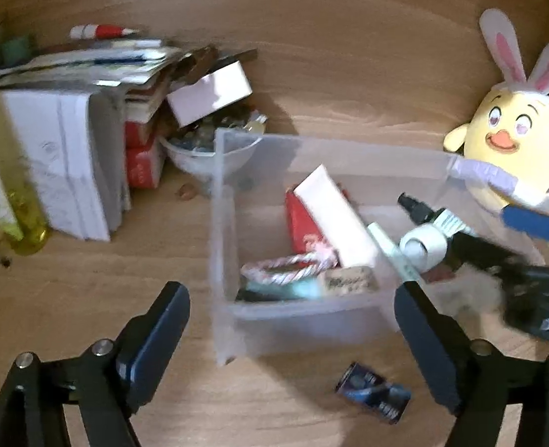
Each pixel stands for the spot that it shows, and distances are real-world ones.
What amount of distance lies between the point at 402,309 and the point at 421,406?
0.13m

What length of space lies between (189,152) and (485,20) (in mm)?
395

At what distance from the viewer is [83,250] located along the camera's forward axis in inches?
8.93

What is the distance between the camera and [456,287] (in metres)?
0.16

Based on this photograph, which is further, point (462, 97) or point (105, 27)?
point (462, 97)

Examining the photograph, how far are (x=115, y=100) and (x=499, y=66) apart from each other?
1.508ft

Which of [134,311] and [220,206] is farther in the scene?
[134,311]

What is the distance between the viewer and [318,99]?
1.115ft

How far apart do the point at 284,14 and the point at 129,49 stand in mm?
168

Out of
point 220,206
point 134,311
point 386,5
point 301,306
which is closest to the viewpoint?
point 301,306

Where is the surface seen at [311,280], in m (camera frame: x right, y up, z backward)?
(0.024, -0.039, -0.201)

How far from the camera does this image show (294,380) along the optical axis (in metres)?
0.18

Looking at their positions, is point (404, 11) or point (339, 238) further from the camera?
point (404, 11)

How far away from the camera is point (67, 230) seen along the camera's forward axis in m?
0.23

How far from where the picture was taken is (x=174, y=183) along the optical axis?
0.30 m

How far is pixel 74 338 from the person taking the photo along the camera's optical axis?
0.17m

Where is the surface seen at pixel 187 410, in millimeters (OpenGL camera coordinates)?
(-55, -115, -157)

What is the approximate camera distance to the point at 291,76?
31.6cm

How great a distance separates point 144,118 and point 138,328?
0.644 feet

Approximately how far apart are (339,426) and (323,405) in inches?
0.71

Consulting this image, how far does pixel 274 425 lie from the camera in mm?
157

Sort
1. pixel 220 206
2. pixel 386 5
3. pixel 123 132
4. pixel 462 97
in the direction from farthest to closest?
pixel 462 97, pixel 386 5, pixel 123 132, pixel 220 206

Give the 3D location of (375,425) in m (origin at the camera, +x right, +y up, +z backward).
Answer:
(0.063, -0.133, -0.159)
